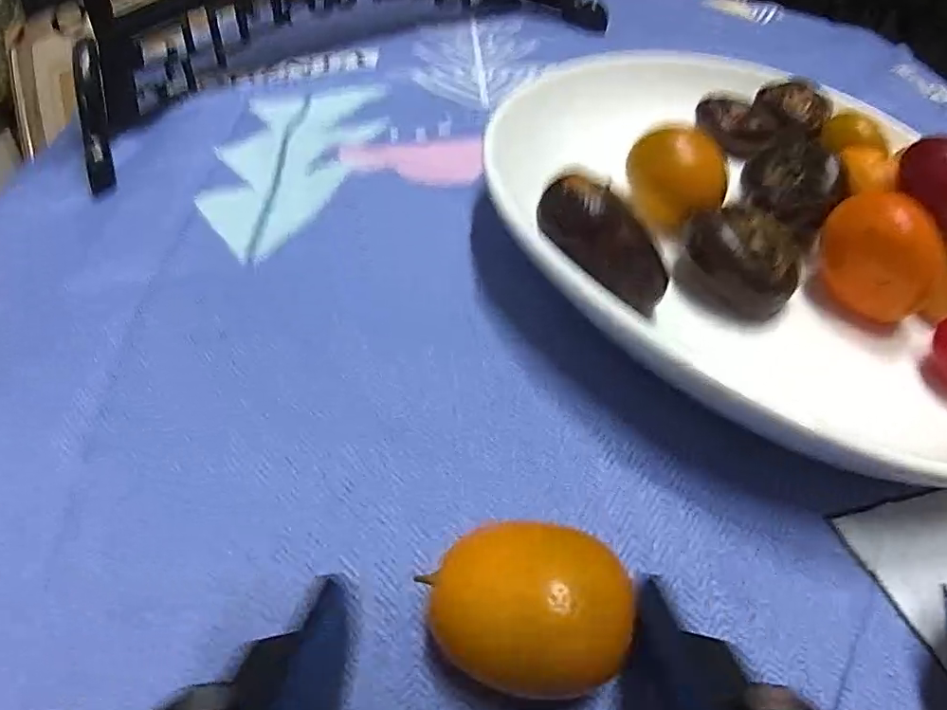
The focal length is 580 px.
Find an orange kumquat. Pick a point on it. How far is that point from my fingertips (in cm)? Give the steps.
Where the fingertips would meet: pixel (486, 595), depth: about 13.1 cm
Orange kumquat: pixel (532, 609), depth: about 9.9 cm
Forward = object depth - fingertip depth = 9.9 - 13.1 = -3.2 cm
Right of the fingertips: about 0.8 cm
Down from the fingertips: about -0.6 cm
Total distance = sqrt(forward^2 + right^2 + down^2) = sqrt((-3.2)^2 + 0.8^2 + (-0.6)^2) = 3.4 cm
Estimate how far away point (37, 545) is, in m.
0.13
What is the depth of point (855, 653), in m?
0.12
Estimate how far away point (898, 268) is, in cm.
14.4
